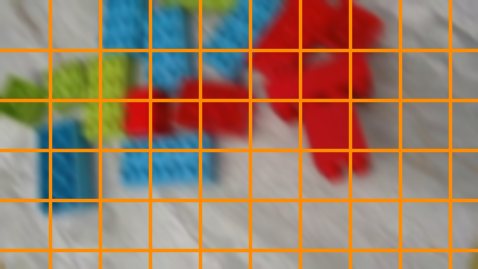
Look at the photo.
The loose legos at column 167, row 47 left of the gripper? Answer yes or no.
yes
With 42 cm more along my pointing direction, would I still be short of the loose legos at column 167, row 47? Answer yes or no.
no
